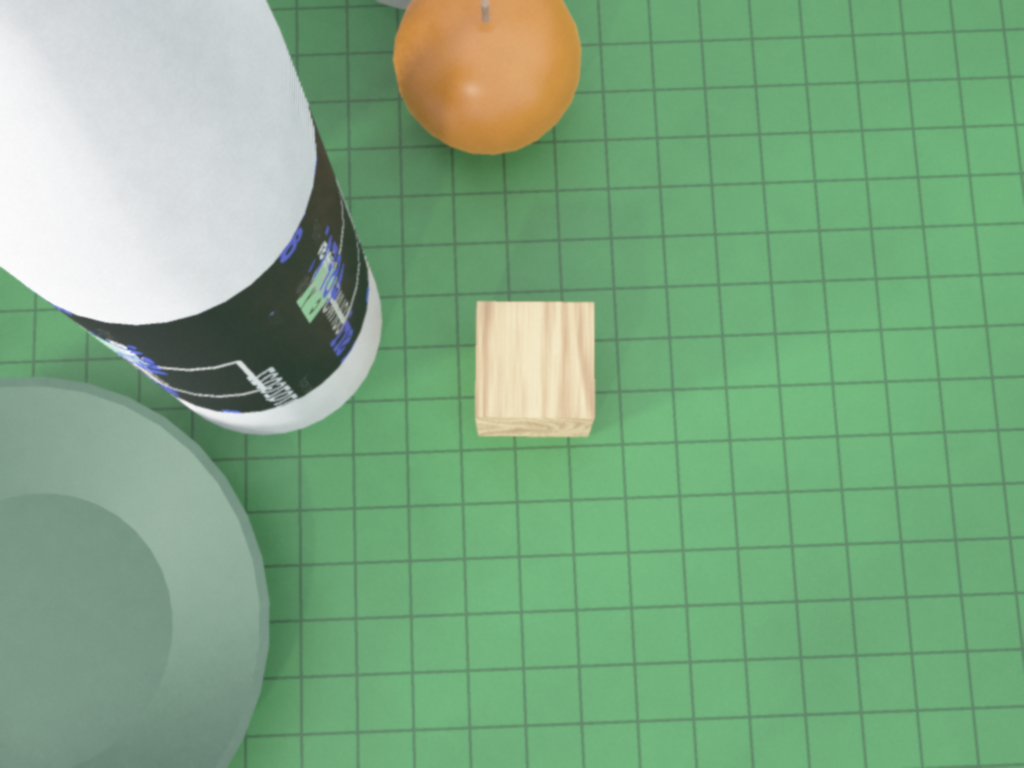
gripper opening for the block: 1.4 inches
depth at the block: 15.9 inches
